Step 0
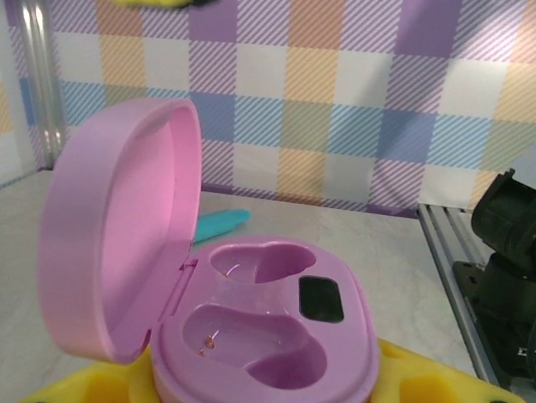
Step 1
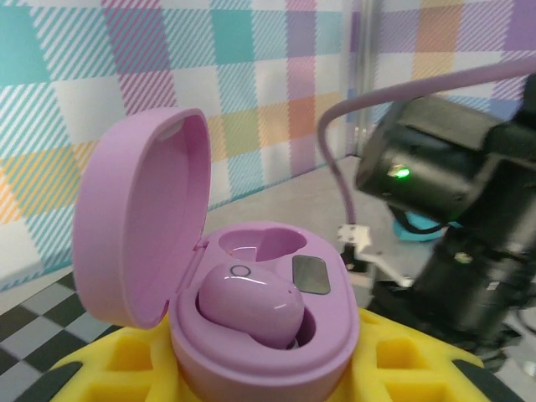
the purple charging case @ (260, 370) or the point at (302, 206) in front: the purple charging case @ (260, 370)
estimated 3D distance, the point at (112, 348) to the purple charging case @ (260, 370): 0.03 meters
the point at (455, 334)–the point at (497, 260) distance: 0.05 meters
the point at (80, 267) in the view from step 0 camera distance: 0.05 meters
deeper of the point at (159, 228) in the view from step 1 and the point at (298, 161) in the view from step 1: the point at (298, 161) in the view from step 1
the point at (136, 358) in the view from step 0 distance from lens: 0.06 meters
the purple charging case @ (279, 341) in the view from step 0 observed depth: 0.07 meters
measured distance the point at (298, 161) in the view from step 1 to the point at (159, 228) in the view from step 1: 0.73 meters
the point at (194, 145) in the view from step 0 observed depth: 0.09 meters
